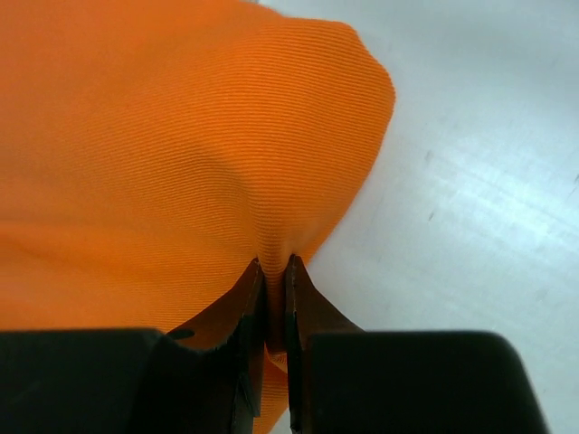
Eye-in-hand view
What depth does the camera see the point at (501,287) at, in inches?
Estimated at 6.0 inches.
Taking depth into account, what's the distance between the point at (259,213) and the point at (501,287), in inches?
Roughly 4.3 inches in a straight line.
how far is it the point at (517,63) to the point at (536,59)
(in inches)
I get 0.3 inches.
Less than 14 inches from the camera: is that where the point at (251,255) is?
Yes.
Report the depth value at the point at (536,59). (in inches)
It's about 6.2 inches away.
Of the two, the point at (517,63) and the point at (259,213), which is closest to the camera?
The point at (259,213) is closer to the camera.
